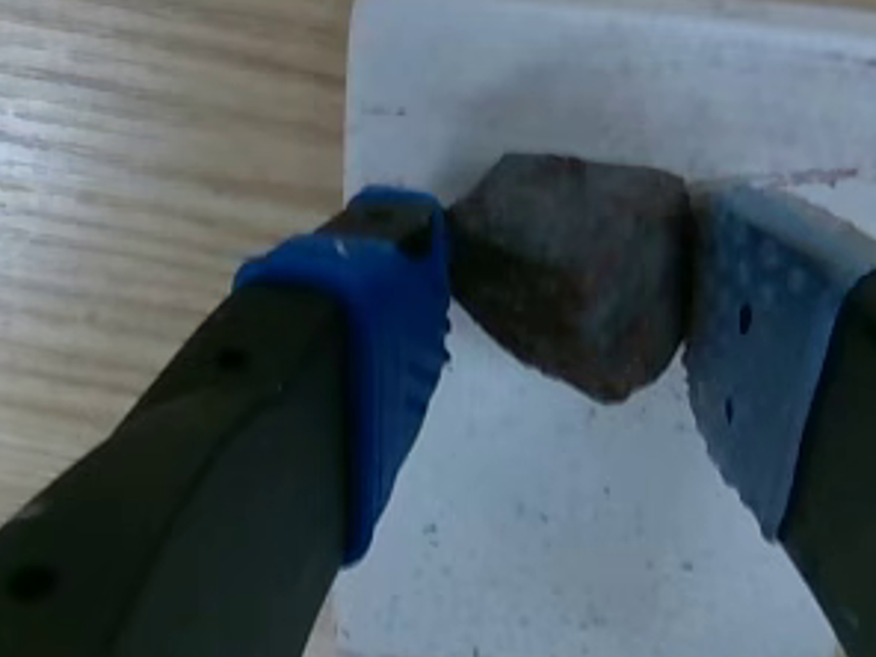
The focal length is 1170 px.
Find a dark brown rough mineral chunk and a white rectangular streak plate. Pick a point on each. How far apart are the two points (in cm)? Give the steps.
Dark brown rough mineral chunk: at (581, 267), depth ≈ 12.9 cm
White rectangular streak plate: at (548, 584), depth ≈ 14.2 cm
Gap across the image ≈ 3.9 cm
Depth gap = 14.2 − 12.9 = 1.3 cm
Total distance = √(gap across the image² + depth gap²) = √(3.9² + 1.3²) = 4.1 cm
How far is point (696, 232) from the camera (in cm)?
13.1
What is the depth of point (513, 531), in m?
0.139
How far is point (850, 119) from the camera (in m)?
0.113
